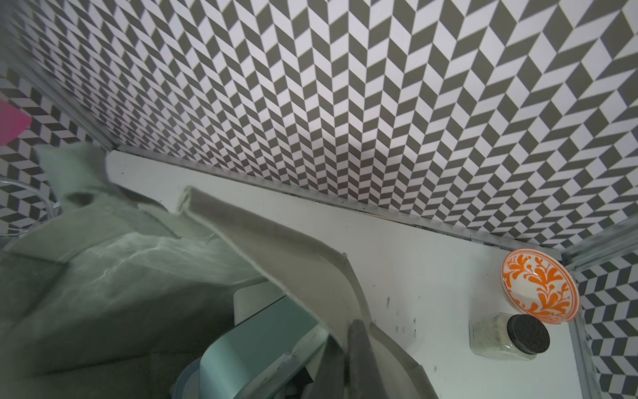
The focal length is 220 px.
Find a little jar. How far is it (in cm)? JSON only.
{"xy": [506, 337], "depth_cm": 29.5}
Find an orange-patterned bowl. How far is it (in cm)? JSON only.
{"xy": [537, 283], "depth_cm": 40.3}
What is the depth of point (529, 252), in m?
0.400
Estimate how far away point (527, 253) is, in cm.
40.1
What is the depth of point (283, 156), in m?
0.483
